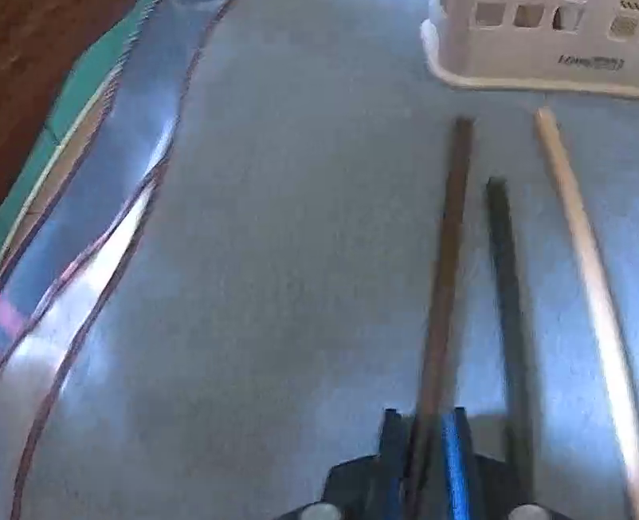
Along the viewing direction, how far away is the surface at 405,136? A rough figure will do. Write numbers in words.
Eighteen centimetres
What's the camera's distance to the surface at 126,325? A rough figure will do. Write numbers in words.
Thirteen centimetres
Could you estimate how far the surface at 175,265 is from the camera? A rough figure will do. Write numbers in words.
Fifteen centimetres
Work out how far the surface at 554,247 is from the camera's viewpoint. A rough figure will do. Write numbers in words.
Fifteen centimetres
